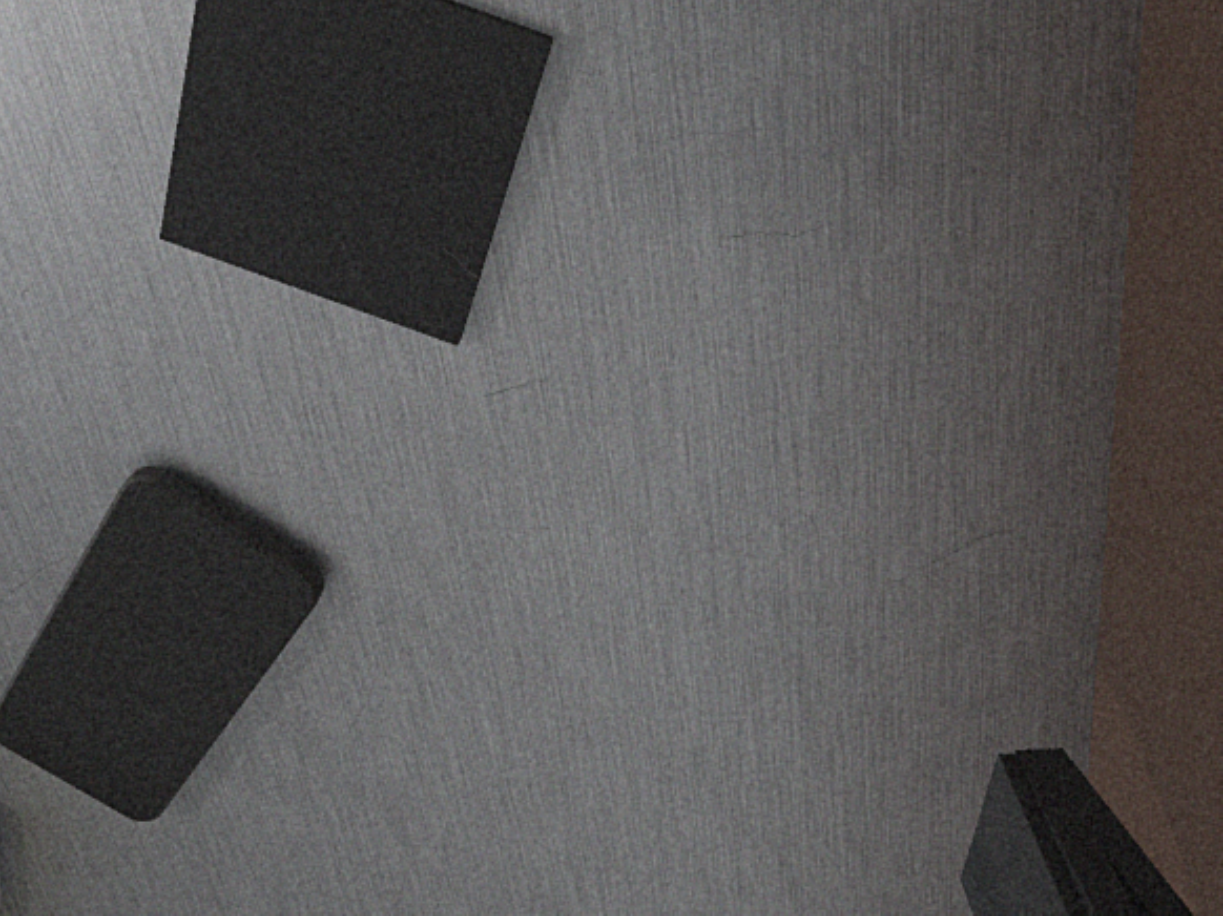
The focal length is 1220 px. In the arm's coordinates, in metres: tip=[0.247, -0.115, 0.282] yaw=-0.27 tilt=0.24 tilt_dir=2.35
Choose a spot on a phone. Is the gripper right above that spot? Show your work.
Phone: pixel (154, 643)
Spot straight below the gripper: (655, 125)
Gap right in the image ≈ -0.165 m
Gap up in the image ≈ -0.179 m
Image right, in the arm's axes = (cos(yaw), sin(yaw)) = (cos(-0.27), sin(-0.27)) = (0.964, -0.267)
Image up, in the arm's axes = (-sin(yaw), cos(yaw)) = (0.267, 0.964)
Move = gap right × image right + gap up × image up = -0.165 × (0.964, -0.267) + (-0.179) × (0.267, 0.964) = (-0.207, -0.129) m
New position = tip + move = (0.247, -0.115) + (-0.207, -0.129) = (0.040, -0.244) m
Length of the move = √((-0.207)² + (-0.129)²) = 0.244 m
Lined up (within 0.02 m)? 0.244 ≥ 0.02, so no
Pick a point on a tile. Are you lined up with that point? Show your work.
Tile: pixel (345, 129)
Spot straight below the gripper: (655, 125)
Gap right in the image ≈ -0.081 m
Gap up in the image ≈ -0.002 m
Image right, in the arm's axes = (cos(yaw), sin(yaw)) = (cos(-0.27), sin(-0.27)) = (0.964, -0.267)
Image up, in the arm's axes = (-sin(yaw), cos(yaw)) = (0.267, 0.964)
Move = gap right × image right + gap up × image up = -0.081 × (0.964, -0.267) + (-0.002) × (0.267, 0.964) = (-0.079, 0.020) m
New position = tip + move = (0.247, -0.115) + (-0.079, 0.020) = (0.168, -0.095) m
Length of the move = √((-0.079)² + 0.020²) = 0.081 m
Lined up (within 0.02 m)? 0.081 ≥ 0.02, so no
